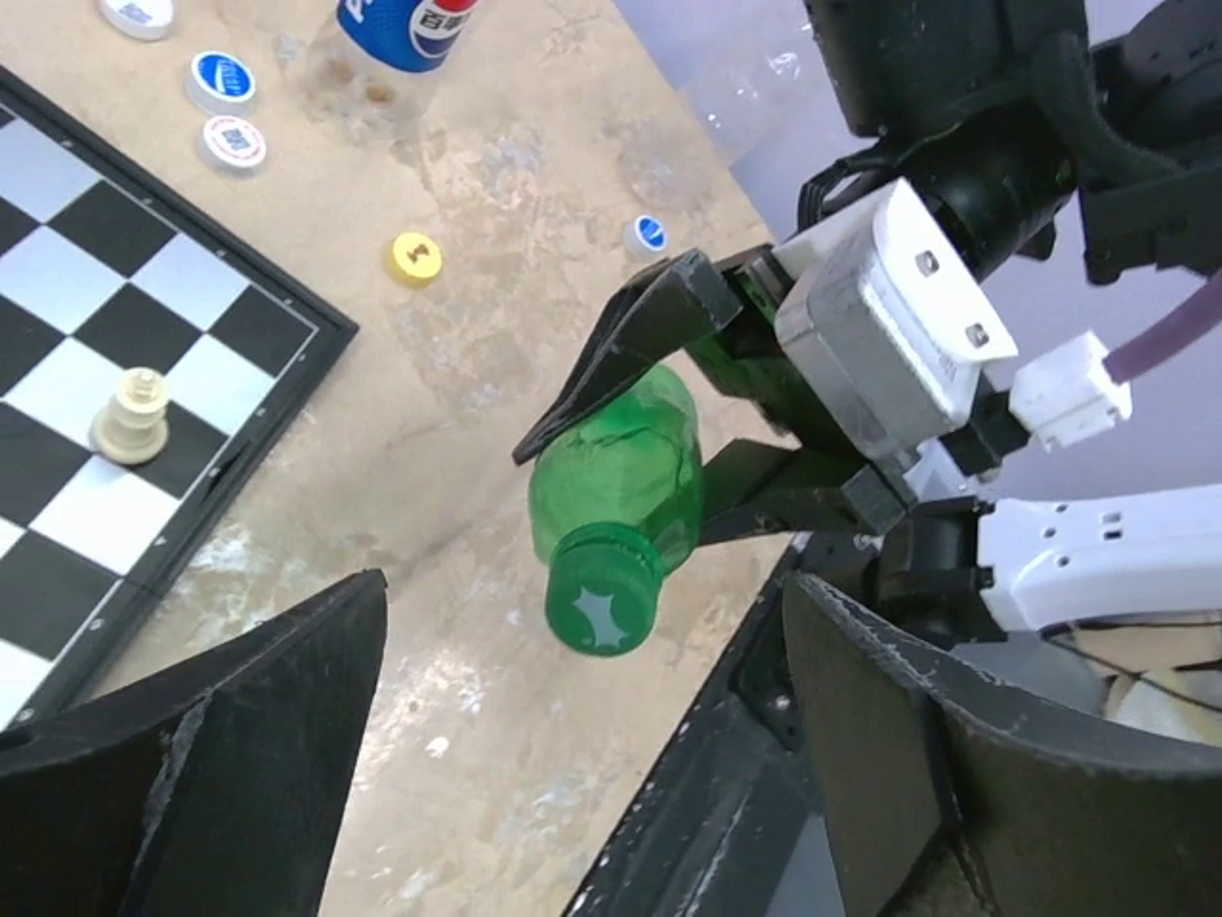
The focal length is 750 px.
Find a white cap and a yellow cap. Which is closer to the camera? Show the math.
White cap: at (218, 77), depth ≈ 37.7 cm
Yellow cap: at (413, 253), depth ≈ 42.3 cm
Compare the depths: 37.7 < 42.3
Closer: white cap
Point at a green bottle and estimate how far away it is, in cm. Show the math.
Position in the image: (617, 486)
Opposite edges: (533, 523), (702, 504)
Apparent size = √((702 − 533)² + (523 − 504)²) = 170 px
Physical size ≈ 5.6 cm
Depth = focal length × physical size / apparent size = 750 × 5.6 / 170 = 24.7 cm
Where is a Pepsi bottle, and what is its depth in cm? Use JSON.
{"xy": [371, 65], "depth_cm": 38.5}
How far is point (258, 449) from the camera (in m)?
0.33
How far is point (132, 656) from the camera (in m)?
0.29
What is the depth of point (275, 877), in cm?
9.9
